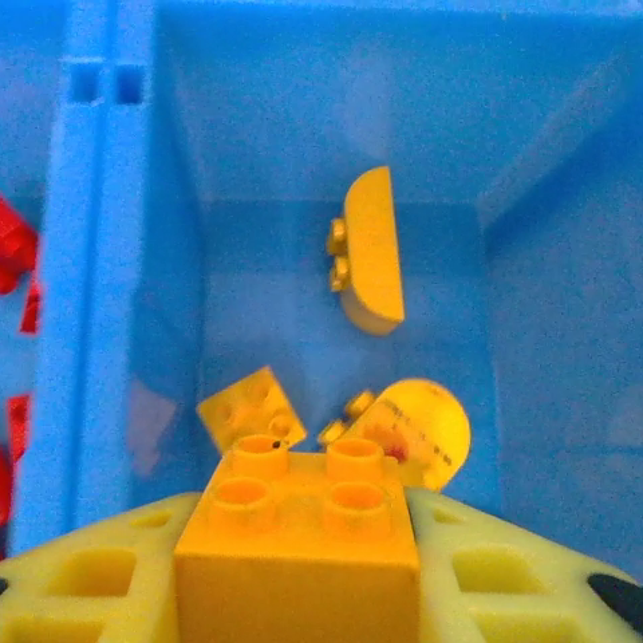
I'd like the distance from the camera to the yellow lego at (x=362, y=237). No need to be exact.
Answer: 21 cm.
Need depth of the blue plastic three-compartment tray at (x=537, y=130) from the camera. No need to be exact.
Answer: 18 cm.
In the actual world, the blue plastic three-compartment tray at (x=537, y=130) is how far from the yellow lego at (x=362, y=237)? No need to be exact.
Answer: 7 cm.
